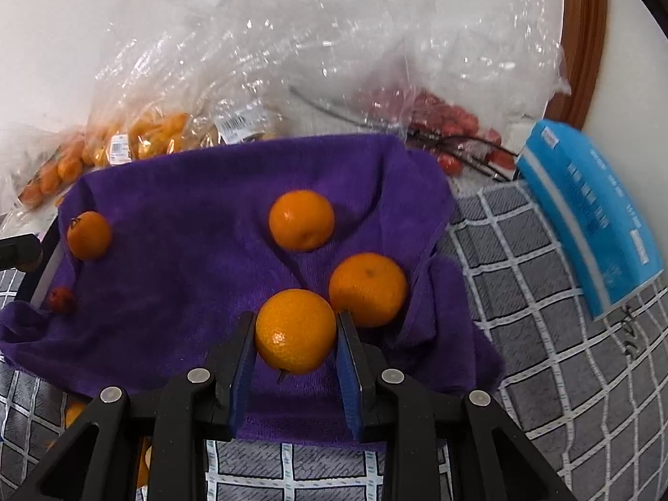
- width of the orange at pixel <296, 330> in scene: 3.0 cm.
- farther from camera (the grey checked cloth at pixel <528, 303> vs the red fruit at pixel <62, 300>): The red fruit.
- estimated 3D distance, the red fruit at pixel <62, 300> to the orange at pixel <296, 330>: 20.2 cm.
